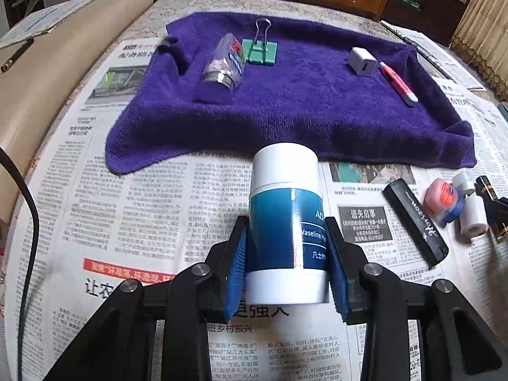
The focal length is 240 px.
toward the white-and-blue Vaseline jar at pixel x=288, y=223, the camera-relative depth direction for the newspaper at pixel x=131, y=203: closer
For the white-and-blue Vaseline jar at pixel x=288, y=223 to get to the newspaper at pixel x=131, y=203, it must be dragged across the image to the left.
